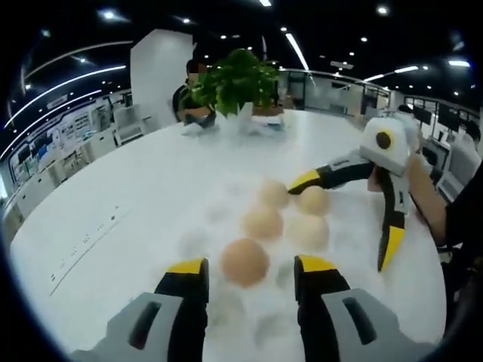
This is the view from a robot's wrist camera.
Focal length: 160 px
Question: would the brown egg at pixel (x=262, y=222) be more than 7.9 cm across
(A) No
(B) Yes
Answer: (A) No

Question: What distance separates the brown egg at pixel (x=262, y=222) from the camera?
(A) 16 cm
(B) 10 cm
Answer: (A) 16 cm

